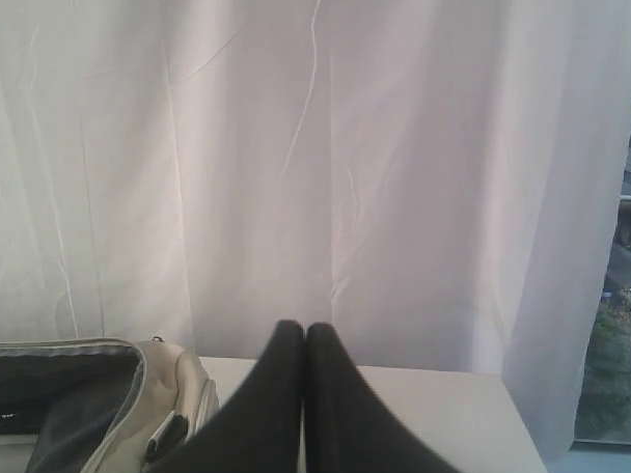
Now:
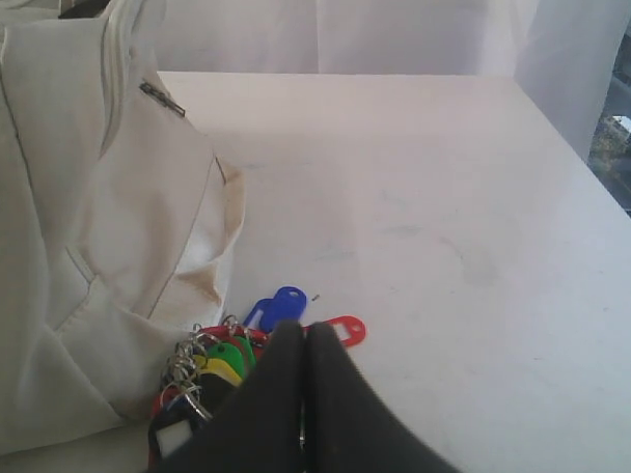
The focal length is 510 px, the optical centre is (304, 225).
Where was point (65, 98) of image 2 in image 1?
out of view
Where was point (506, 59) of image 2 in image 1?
[495, 356]
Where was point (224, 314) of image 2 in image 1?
out of view
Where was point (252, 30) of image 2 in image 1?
[278, 320]
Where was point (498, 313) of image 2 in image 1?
out of view
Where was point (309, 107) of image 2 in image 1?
hidden
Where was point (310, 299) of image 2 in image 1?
out of view
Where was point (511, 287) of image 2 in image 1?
out of view
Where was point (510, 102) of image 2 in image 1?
[498, 411]
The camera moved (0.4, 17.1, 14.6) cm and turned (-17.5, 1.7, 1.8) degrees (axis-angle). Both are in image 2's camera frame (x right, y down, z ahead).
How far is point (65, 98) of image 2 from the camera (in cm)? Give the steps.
Same point in image 1: out of view, so can't triangulate
Depth by eye ~ 22.3 cm
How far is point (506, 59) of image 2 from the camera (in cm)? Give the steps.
Same point in image 1: (495, 356)
Lens distortion: small
With the camera's turn undone = (495, 356) rotated by (17.5, -1.7, -1.8) degrees = (474, 191)
Parallax in y = 191 - 59 = 132 px
Pixels from centre = 191 - 225 = -34 px
Depth = (focal length * move down - pixels from centre * move ahead) / parallax = (510 * 17.1 - (-34) * 14.6) / 132 = (8721 - (-496.4)) / 132 = 9217.4 / 132 = 69.8 cm
